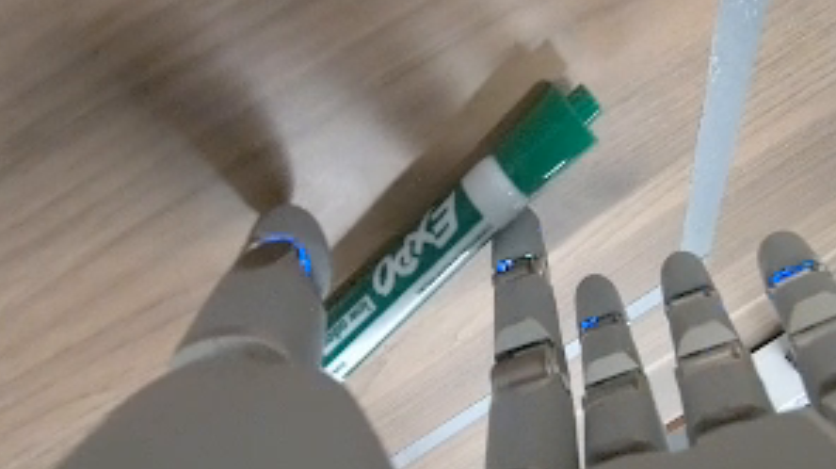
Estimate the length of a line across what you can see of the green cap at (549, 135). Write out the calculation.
Real span ~ 3.1 cm
Opposite edges: (508, 177), (592, 94)
Apparent span = sqrt((592 - 508)**2 + (177 - 94)**2) = 118 px
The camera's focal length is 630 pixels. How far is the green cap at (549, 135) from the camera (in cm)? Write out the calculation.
Depth = focal length * real span / apparent span = 630 * 3.1 / 118 = 16.6 cm
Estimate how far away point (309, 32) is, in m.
0.123
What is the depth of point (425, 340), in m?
0.236
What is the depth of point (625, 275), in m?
0.277
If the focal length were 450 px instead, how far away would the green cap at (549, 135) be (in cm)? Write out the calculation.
Depth = focal length * real span / apparent span = 450 * 3.1 / 118 = 11.8 cm
